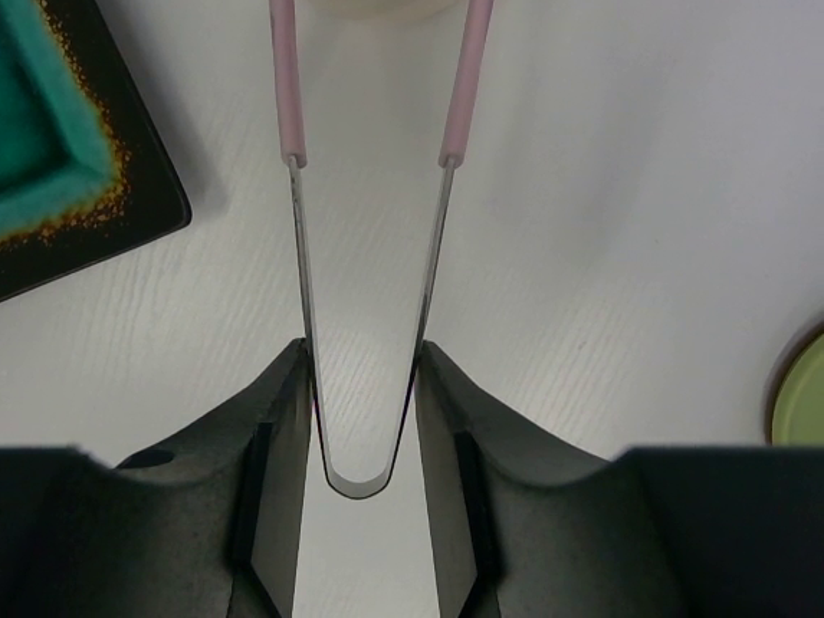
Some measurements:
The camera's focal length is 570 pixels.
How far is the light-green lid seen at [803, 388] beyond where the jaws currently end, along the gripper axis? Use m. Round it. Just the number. 0.04
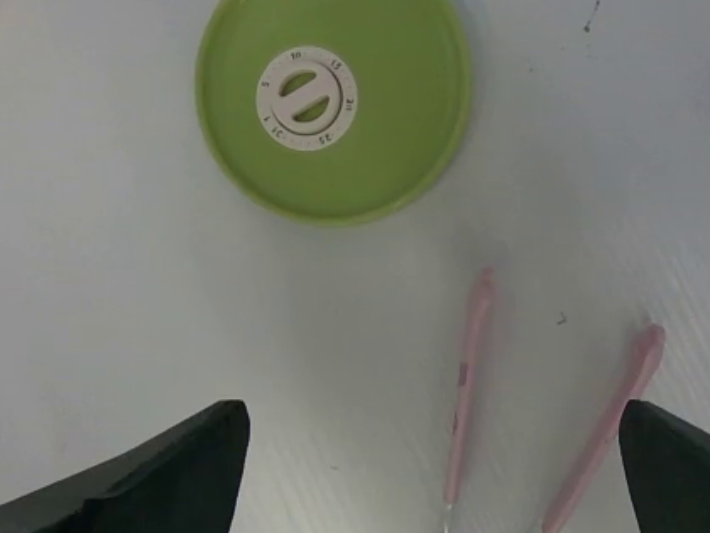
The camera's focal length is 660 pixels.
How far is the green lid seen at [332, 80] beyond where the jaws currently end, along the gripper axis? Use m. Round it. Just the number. 0.17
